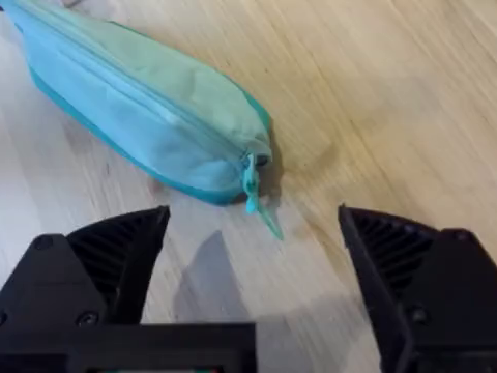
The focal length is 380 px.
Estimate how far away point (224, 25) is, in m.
0.31
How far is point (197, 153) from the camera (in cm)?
21.4
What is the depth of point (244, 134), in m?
0.22
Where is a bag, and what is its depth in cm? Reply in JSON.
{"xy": [157, 104], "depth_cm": 19.8}
